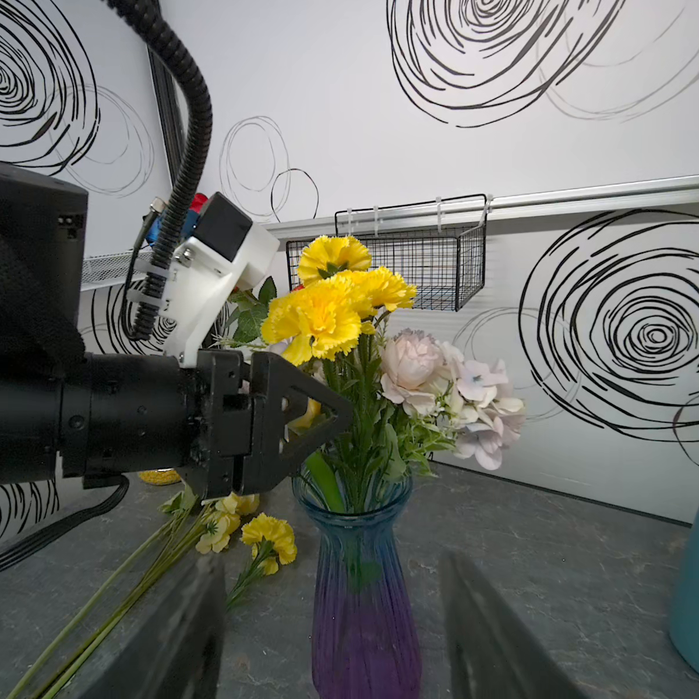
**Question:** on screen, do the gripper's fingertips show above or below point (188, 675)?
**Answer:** above

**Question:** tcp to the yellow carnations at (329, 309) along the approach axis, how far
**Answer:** ~16.2 cm

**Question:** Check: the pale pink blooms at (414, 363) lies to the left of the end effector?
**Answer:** nope

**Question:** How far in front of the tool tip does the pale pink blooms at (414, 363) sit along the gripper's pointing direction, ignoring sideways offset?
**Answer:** ~18.7 cm

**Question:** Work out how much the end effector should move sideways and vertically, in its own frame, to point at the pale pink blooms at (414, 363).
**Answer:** right: 5.8 cm / down: 4.9 cm

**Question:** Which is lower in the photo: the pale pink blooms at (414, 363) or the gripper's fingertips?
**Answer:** the gripper's fingertips

